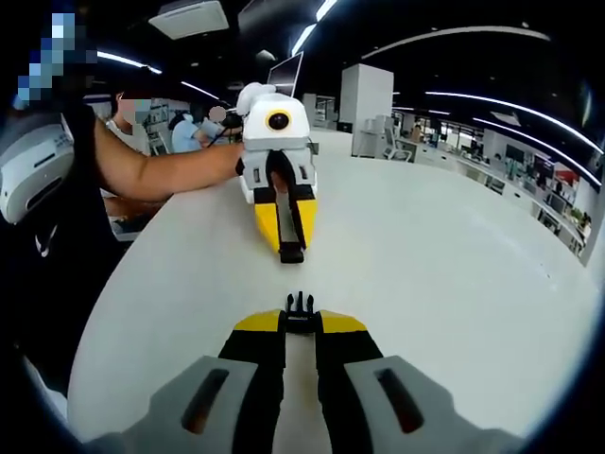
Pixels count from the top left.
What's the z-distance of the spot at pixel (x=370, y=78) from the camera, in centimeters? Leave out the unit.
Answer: 357.5
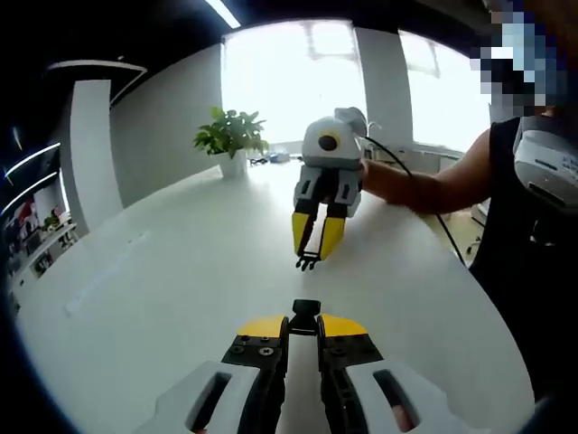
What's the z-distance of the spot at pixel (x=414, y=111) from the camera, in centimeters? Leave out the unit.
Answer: 172.3
